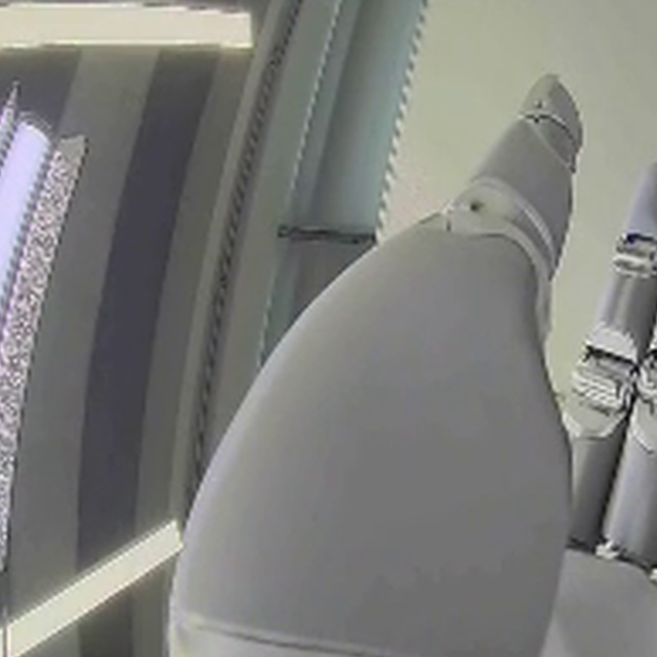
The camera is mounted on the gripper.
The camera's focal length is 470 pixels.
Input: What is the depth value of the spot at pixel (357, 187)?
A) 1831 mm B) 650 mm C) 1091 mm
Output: A
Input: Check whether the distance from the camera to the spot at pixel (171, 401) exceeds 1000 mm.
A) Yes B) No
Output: A
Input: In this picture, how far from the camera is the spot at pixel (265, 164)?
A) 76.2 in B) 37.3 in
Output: A
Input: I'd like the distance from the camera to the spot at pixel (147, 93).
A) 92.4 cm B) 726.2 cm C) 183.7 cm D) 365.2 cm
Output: C
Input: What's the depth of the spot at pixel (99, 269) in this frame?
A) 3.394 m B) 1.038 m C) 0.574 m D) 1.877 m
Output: D
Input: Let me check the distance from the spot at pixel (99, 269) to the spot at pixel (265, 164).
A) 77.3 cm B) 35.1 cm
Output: A
